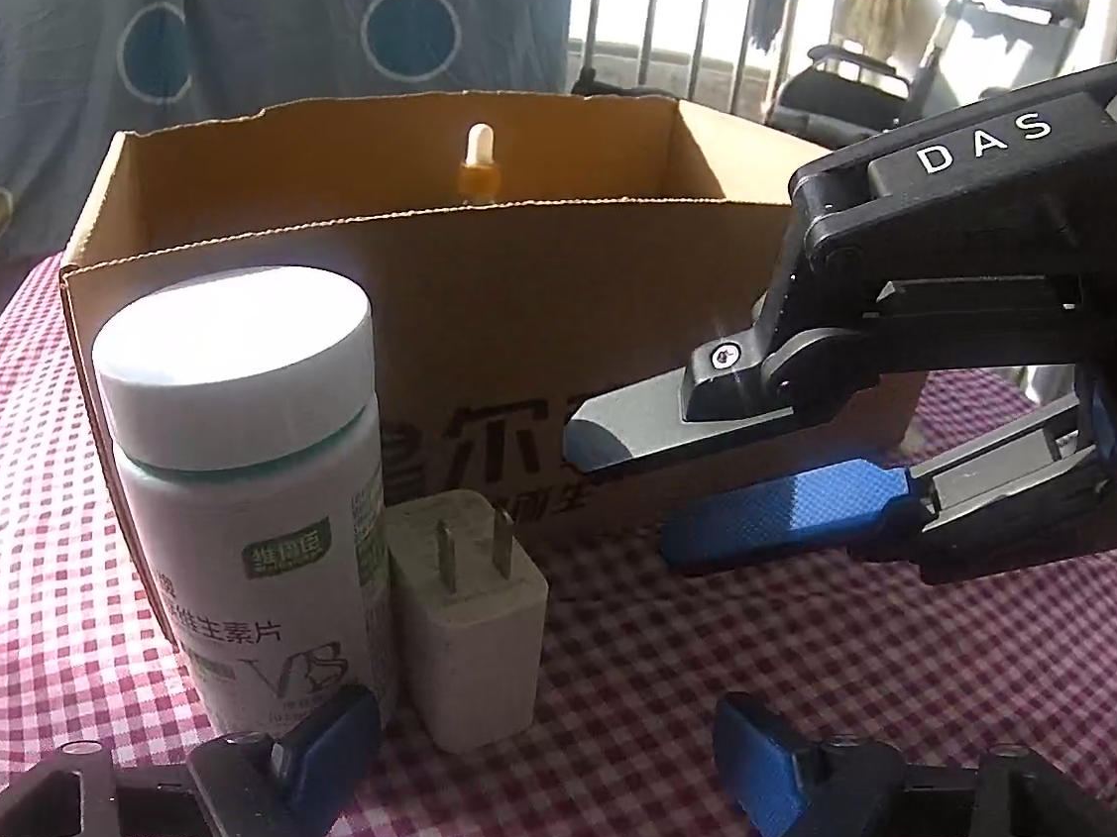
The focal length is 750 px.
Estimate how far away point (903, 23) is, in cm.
150.5
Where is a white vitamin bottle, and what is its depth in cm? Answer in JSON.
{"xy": [248, 490], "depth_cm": 10.9}
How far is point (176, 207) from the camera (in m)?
0.282
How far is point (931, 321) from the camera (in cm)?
9.4
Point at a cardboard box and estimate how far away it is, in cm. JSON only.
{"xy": [644, 272], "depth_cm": 18.0}
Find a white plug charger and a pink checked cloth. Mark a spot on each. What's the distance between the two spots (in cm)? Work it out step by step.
White plug charger: pixel (468, 629), depth ≈ 14.6 cm
Pink checked cloth: pixel (842, 669), depth ≈ 19.8 cm
Offset across the image ≈ 10.2 cm
Depth offset = 19.8 − 14.6 = 5.2 cm
Total distance = √(offset across the image² + depth offset²) = √(10.2² + 5.2²) = 11.4 cm
